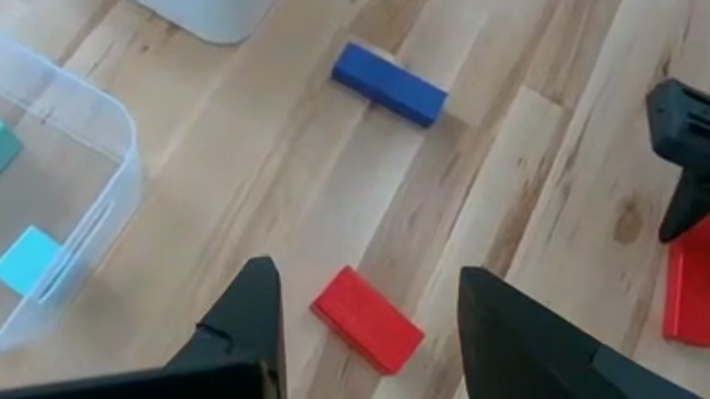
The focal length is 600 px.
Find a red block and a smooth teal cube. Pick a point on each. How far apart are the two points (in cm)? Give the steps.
Red block: at (352, 307), depth: about 33.9 cm
Smooth teal cube: at (26, 259), depth: about 30.7 cm
Offset in the image plane: about 17.0 cm
Depth offset = 33.9 - 30.7 = 3.2 cm
Distance = sqrt(offset in the image plane^2 + depth offset^2) = sqrt(17.0^2 + 3.2^2) = 17.3 cm
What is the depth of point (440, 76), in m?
0.42
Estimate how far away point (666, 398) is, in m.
0.06
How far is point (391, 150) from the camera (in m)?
0.40
